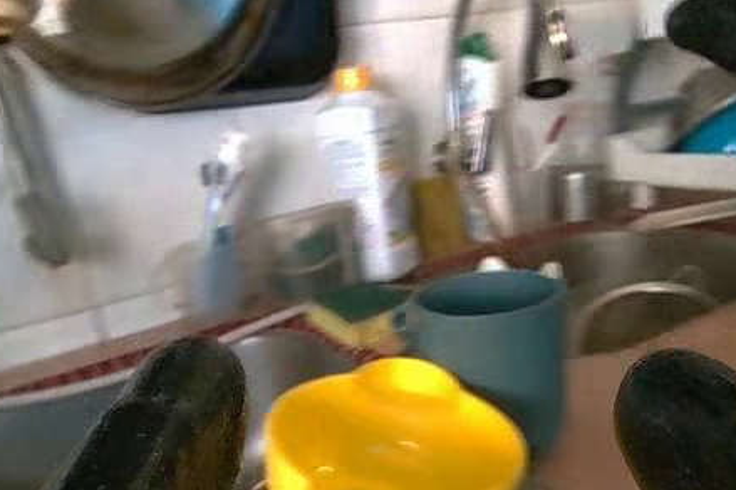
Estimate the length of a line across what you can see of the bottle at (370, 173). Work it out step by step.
True span ≈ 7.9 cm
Opposite edges: (333, 178), (404, 169)
Span in pixels = √((404 - 333)² + (178 - 169)²) = 72 px
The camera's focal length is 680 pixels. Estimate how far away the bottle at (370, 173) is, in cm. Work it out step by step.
Depth = focal length · true span / span in pixels = 680 · 7.9 / 72 = 74.6 cm
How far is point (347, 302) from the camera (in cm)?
62.6
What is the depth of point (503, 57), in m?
0.885
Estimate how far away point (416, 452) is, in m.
0.336
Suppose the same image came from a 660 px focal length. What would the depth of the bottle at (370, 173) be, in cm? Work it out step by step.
Depth = focal length · true span / span in pixels = 660 · 7.9 / 72 = 72.4 cm
